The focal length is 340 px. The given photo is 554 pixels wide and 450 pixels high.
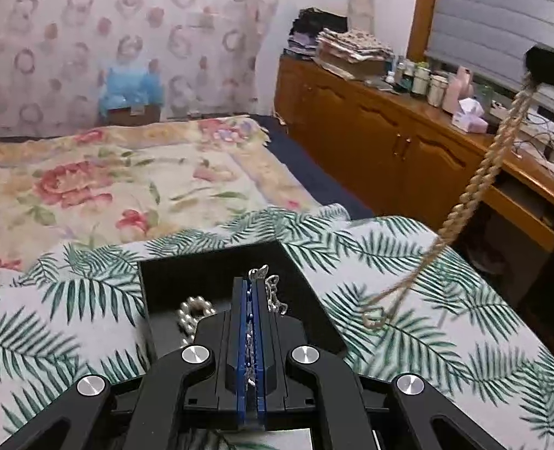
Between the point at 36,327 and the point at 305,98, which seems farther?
the point at 305,98

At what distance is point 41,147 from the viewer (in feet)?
3.331

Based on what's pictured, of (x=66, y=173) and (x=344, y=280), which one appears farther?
(x=66, y=173)

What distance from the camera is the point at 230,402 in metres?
0.068

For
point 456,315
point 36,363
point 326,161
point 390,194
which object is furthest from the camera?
point 326,161

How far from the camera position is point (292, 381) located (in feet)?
0.250

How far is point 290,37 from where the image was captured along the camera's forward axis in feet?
6.561

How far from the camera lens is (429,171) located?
130.8 centimetres

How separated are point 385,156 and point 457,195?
425 mm

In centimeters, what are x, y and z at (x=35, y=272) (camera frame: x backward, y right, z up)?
(-50.3, -44.7, -9.7)

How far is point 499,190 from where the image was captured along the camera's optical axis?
3.428 feet

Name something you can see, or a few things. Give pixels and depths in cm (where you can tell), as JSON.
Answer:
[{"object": "wooden dresser", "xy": [414, 140], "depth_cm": 135.1}, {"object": "leaf-print cloth", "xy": [32, 325], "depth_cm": 23.3}, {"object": "black jewelry box", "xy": [217, 276], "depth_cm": 29.2}, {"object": "long pearl necklace", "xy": [476, 183]}, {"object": "floral bedspread", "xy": [119, 183], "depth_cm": 94.1}, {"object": "pearl bracelet", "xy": [193, 314]}]

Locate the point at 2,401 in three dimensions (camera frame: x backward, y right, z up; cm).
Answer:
(-16.8, -20.9, -14.4)

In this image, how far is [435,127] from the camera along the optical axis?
124.5 centimetres

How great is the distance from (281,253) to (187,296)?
0.092 metres

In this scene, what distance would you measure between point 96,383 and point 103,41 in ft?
6.564

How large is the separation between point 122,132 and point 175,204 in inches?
20.98

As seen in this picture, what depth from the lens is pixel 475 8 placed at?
4.156 ft
